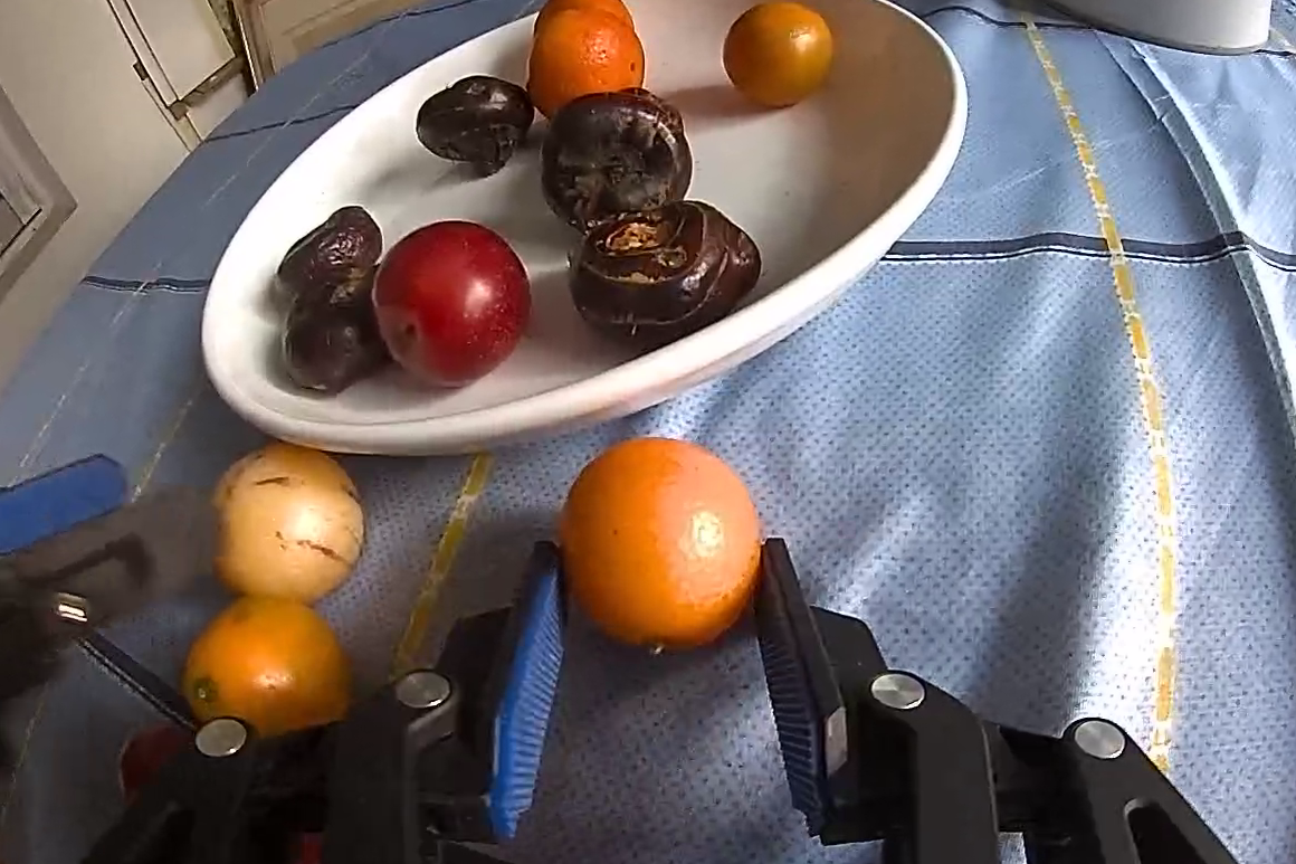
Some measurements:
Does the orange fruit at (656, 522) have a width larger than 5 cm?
Nope.

